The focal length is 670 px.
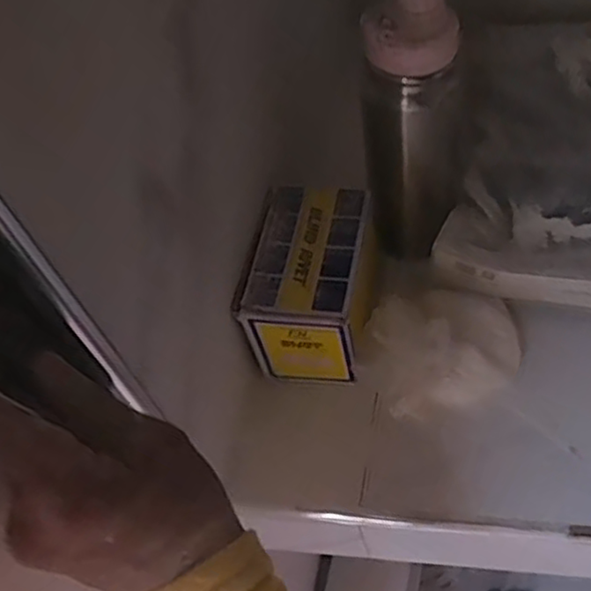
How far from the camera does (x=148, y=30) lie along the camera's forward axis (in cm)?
38.0

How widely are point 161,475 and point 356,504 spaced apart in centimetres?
24.3

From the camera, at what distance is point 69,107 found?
355mm

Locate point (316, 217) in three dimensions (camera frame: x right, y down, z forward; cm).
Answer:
(2.0, -6.1, 55.8)

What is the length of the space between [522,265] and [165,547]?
362 mm

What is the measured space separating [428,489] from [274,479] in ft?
0.384

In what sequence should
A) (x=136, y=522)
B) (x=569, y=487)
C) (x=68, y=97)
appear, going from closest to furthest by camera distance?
(x=136, y=522)
(x=68, y=97)
(x=569, y=487)

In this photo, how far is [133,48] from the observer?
37.5 cm

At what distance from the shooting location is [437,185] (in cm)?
57.8

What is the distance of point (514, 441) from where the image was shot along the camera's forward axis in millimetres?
503

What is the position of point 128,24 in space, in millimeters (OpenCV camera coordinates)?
(-79, -133, 372)

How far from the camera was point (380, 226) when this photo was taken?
610 mm

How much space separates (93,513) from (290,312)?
0.844 ft

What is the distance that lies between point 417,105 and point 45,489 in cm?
36.9

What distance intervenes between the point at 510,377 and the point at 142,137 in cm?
32.5

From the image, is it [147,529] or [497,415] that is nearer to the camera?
[147,529]

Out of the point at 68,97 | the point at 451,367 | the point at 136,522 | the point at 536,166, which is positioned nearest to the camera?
the point at 136,522

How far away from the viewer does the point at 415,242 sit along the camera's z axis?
0.619 meters

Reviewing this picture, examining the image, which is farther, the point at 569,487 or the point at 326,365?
the point at 326,365

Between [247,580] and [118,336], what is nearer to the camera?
[247,580]

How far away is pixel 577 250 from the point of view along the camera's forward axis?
1.745 feet

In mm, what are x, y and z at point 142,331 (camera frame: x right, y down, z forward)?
(-82, 22, 396)

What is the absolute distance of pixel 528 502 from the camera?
1.552 ft
